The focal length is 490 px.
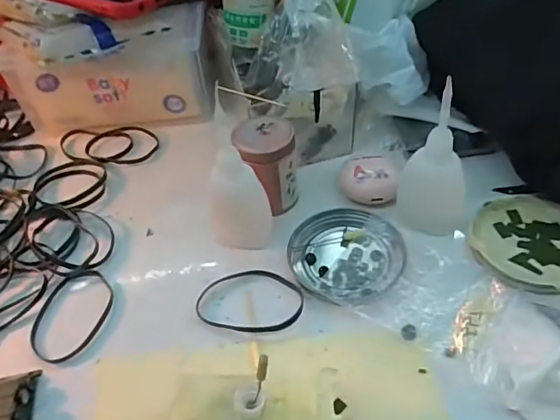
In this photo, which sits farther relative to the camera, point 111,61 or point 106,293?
point 111,61

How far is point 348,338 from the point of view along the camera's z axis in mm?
299

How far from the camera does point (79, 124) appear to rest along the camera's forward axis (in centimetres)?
46.7

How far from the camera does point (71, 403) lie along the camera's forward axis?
290 millimetres

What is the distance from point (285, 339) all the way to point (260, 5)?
0.289 metres

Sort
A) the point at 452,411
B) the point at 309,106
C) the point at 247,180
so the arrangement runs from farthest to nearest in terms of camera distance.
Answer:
the point at 309,106
the point at 247,180
the point at 452,411

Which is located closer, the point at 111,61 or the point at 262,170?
the point at 262,170

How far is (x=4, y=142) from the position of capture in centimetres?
46.7

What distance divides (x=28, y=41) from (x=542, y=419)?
43.3 cm

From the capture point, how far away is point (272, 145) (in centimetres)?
34.1

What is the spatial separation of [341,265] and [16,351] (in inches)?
8.54

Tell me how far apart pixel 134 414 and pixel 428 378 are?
16.9cm

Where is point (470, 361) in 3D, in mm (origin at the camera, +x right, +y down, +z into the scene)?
(107, 86, 277)

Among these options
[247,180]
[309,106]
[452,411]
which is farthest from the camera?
[309,106]

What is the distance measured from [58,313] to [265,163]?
17.4cm

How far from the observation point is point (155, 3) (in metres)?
0.391

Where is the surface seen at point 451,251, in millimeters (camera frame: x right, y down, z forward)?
(116, 28, 330)

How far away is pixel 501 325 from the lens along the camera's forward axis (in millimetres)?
293

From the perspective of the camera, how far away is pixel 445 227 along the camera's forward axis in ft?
1.099

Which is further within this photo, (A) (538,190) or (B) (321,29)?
(B) (321,29)

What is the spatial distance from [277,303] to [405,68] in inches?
8.80

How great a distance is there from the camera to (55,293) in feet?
1.123

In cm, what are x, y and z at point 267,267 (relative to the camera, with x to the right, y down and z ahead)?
(-0.9, 4.0, 34.1)
